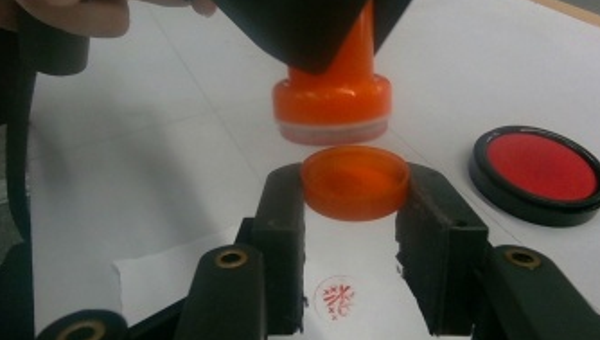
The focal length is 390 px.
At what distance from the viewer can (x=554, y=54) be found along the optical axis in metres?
0.33

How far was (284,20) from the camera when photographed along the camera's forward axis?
6.4cm

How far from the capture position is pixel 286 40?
6.7 cm

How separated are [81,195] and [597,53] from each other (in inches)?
16.20

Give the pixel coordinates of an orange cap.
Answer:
(354, 180)

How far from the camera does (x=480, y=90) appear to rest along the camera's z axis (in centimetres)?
28.1

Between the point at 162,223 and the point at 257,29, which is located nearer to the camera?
the point at 257,29

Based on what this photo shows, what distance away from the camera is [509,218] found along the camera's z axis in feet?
0.63

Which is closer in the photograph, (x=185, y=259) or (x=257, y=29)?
(x=257, y=29)

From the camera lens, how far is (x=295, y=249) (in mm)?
74

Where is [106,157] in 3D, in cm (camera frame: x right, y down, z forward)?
(-10.8, -0.7, 22.4)

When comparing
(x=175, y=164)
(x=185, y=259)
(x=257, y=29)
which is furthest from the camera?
(x=175, y=164)

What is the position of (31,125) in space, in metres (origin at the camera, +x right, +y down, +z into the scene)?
(-0.163, -0.027, 0.244)

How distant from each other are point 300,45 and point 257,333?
46mm

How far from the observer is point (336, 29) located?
0.06m

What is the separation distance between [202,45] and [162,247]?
20.1 centimetres

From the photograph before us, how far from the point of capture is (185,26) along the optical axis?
352mm

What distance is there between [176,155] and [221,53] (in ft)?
0.41
